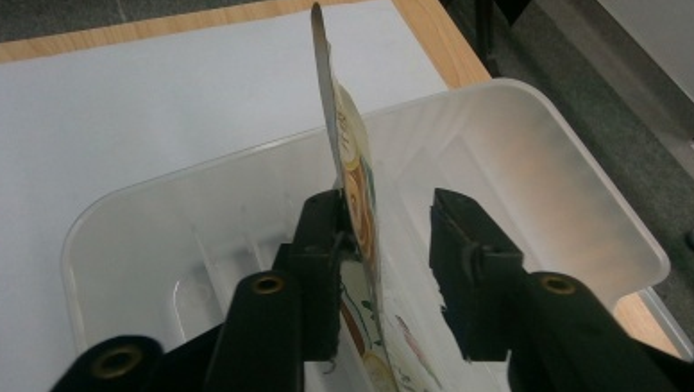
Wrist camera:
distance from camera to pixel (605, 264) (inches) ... 7.8
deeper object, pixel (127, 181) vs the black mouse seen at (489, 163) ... not in this picture
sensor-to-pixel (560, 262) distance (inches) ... 8.7
